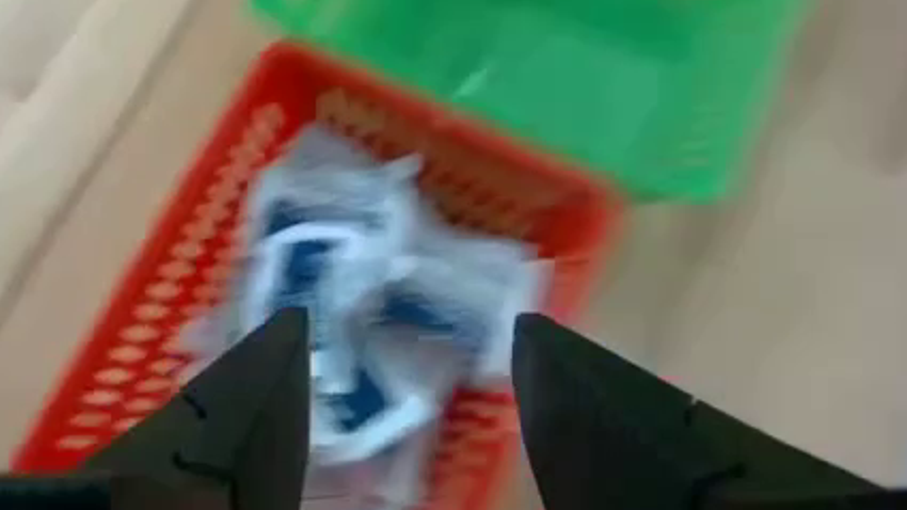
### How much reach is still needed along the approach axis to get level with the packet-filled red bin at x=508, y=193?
~0.107 m

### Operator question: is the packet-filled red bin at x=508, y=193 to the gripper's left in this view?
No

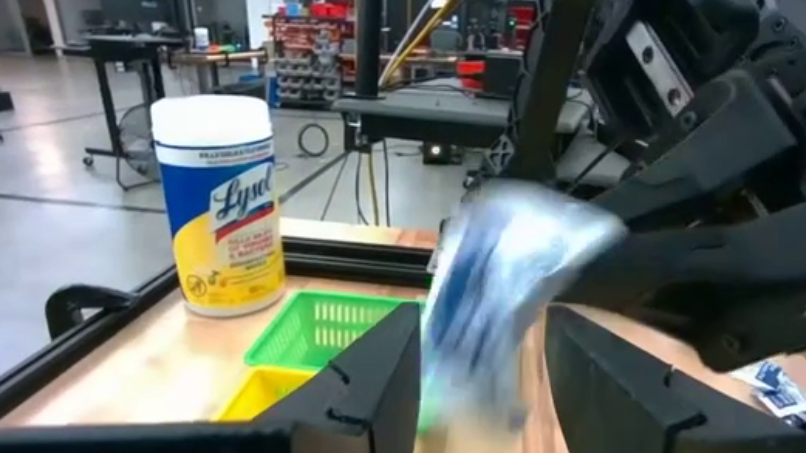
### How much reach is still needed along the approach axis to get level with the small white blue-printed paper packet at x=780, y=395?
~0.257 m

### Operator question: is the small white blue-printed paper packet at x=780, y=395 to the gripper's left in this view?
No

